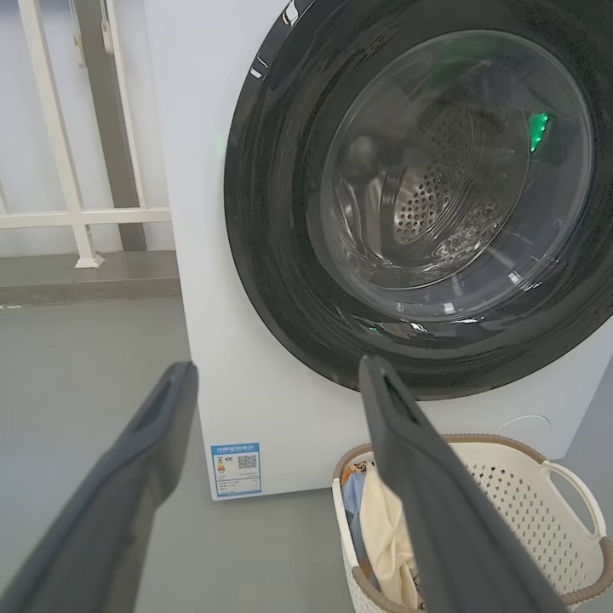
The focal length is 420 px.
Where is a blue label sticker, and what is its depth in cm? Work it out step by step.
Pixel: (237, 466)
Opposite edges: (213, 471), (259, 468)
Size in the image = √((259 - 213)² + (471 - 468)²) = 46 px
Physical size ≈ 6.0 cm
Depth = focal length × physical size / size in the image = 420 × 6.0 / 46 = 54.8 cm
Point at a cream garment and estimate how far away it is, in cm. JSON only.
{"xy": [388, 546], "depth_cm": 41.9}
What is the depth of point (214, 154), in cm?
37.0
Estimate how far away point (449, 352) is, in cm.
46.5
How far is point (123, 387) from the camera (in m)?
0.806
